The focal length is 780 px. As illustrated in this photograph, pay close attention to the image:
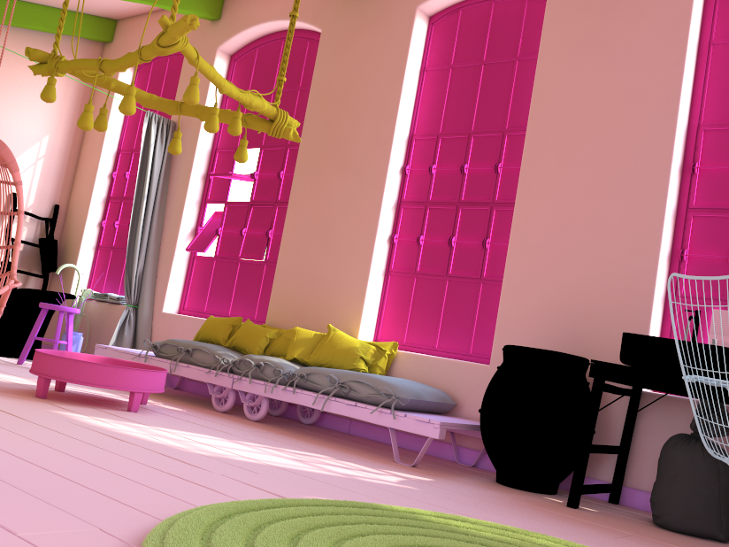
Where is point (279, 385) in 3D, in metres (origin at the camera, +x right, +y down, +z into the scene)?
(-0.61, 0.80, 5.65)

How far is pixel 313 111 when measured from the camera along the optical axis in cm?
715

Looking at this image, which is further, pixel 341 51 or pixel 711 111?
pixel 341 51

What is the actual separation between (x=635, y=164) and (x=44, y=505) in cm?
413

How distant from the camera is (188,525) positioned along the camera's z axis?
2.26 metres

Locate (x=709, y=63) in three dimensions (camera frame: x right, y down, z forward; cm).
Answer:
(230, -140, 516)

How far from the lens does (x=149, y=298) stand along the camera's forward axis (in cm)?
807

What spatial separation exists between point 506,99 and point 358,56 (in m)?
1.52

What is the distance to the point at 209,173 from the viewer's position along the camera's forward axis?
8230 mm

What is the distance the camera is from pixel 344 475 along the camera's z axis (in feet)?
13.2

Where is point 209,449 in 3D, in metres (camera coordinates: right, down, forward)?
(-0.81, 0.92, 4.15)

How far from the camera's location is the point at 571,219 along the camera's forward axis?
5.34 meters

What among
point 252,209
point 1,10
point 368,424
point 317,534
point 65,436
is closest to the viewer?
point 317,534

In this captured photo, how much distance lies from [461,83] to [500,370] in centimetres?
270

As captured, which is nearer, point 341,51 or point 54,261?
point 341,51

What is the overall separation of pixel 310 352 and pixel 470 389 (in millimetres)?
1257

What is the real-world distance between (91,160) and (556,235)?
20.3ft

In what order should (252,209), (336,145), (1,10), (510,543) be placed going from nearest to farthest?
(510,543), (336,145), (252,209), (1,10)

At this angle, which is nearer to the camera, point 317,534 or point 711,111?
point 317,534

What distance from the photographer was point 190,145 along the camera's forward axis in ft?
27.0

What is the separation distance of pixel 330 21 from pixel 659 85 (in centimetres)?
328

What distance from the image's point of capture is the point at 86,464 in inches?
125

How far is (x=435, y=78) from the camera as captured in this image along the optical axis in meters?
6.62
